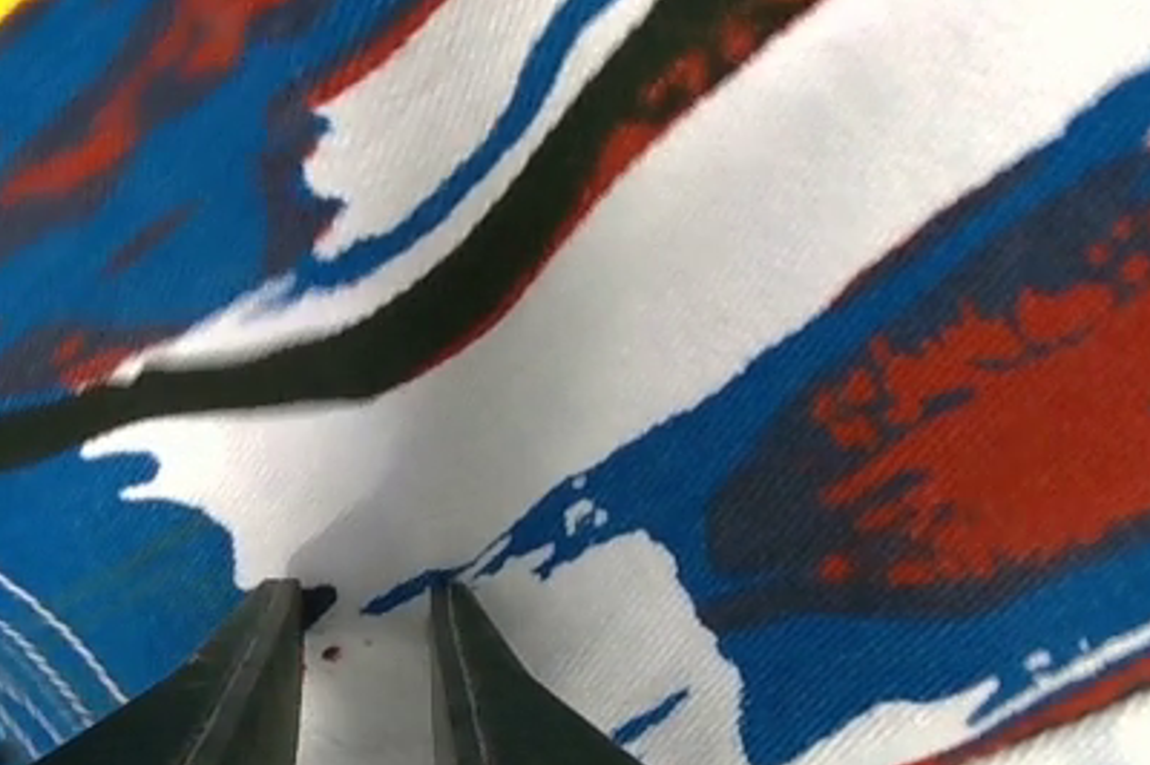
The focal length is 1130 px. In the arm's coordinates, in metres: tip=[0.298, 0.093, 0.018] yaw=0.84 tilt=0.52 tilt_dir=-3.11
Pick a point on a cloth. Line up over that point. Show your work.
Cloth: pixel (714, 208)
Going straight down, the gripper lands at: (364, 607)
Gap right in the image ≈ 0.038 m
Gap up in the image ≈ 0.056 m
Image right, in the arm's axes = (cos(yaw), sin(yaw)) = (cos(0.84), sin(0.84)) = (0.667, 0.745)
Image up, in the arm's axes = (-sin(yaw), cos(yaw)) = (-0.745, 0.667)
Move = gap right · image right + gap up · image up = 0.038 · (0.667, 0.745) + 0.056 · (-0.745, 0.667) = (-0.016, 0.066) m
Target = tip + move = (0.298, 0.093) + (-0.016, 0.066) = (0.282, 0.159) m
Length of the move = √((-0.016)² + 0.066²) = 0.068 m
Lined up to begin with (within 0.02 m)? 0.068 ≥ 0.02, so no
